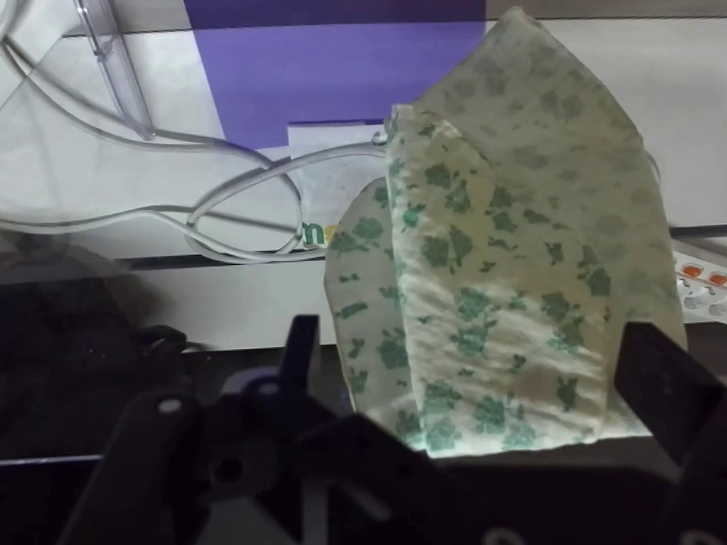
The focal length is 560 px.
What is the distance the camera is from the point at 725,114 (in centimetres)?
57.7

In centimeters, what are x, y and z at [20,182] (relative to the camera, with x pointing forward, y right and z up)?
(60.0, -36.7, 9.7)

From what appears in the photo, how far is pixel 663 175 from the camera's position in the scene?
2.053 ft

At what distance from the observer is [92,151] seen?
0.58 meters

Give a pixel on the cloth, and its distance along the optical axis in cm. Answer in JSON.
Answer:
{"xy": [502, 250], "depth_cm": 24.2}

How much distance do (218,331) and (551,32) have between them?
0.54 m

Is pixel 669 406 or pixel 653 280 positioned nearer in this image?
pixel 669 406

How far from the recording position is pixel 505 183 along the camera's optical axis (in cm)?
27.2

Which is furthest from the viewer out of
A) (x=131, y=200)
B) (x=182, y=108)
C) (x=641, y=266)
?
(x=131, y=200)

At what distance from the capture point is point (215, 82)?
0.53 metres

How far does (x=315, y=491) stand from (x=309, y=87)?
0.49m

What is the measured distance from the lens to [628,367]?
154 mm

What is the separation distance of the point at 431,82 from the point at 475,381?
0.40 m

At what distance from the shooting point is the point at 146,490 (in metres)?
0.09

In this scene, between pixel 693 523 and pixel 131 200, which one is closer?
pixel 693 523

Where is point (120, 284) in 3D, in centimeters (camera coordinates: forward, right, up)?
(70.4, -30.7, -1.6)

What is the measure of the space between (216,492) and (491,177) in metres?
0.20

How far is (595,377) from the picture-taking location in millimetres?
214
